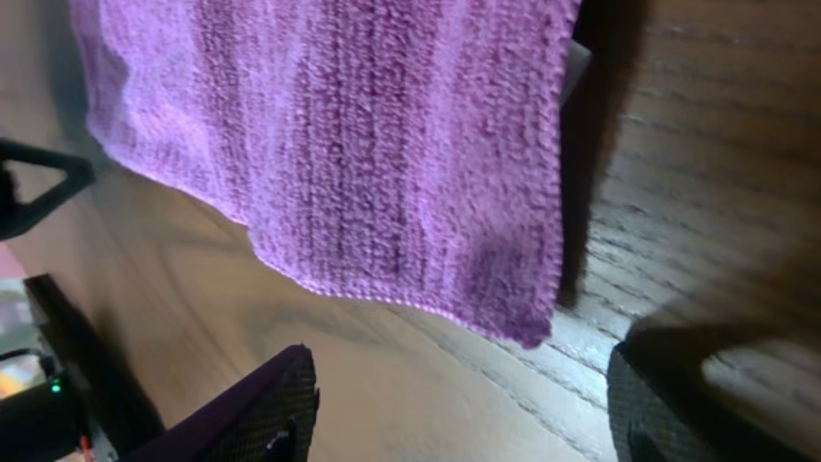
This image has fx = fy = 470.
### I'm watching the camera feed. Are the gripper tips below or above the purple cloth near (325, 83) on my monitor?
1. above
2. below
2

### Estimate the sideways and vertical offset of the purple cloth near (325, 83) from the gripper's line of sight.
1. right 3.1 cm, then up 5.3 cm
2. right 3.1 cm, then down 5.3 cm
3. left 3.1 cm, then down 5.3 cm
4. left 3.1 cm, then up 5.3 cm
4

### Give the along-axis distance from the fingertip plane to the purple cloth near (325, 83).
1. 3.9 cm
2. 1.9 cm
1

